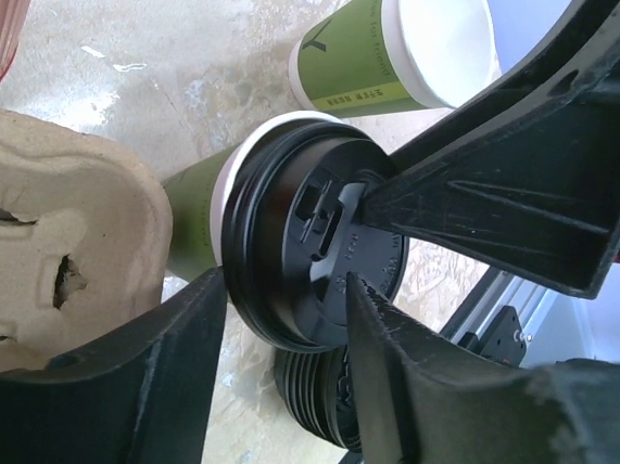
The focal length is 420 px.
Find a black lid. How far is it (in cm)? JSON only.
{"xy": [295, 239], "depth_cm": 13.3}
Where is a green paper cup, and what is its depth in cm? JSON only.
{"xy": [408, 46], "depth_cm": 20.4}
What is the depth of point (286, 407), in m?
0.29
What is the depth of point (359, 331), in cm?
11.2
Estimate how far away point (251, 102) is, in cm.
27.5
